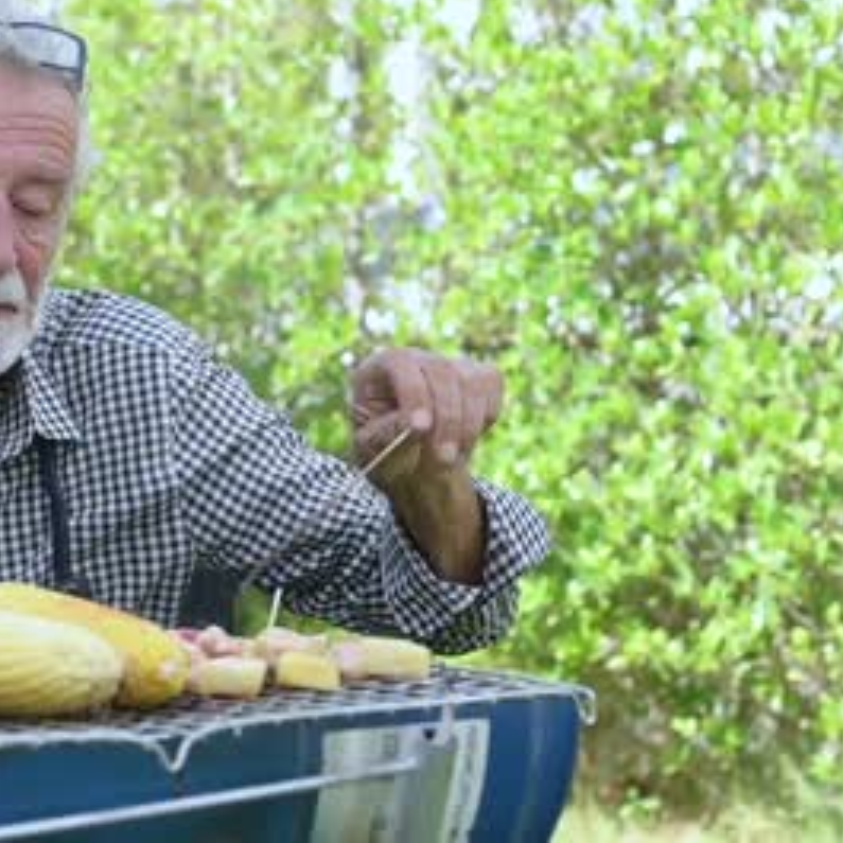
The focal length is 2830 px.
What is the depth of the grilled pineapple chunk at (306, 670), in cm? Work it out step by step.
Edges: (271, 668), (341, 674)
Physical size ≈ 5.9 cm
Size in the image = sqrt((341 - 271)^2 + (674 - 668)^2) = 70 px
Depth = focal length * physical size / size in the image = 2830 * 5.9 / 70 = 238.5 cm
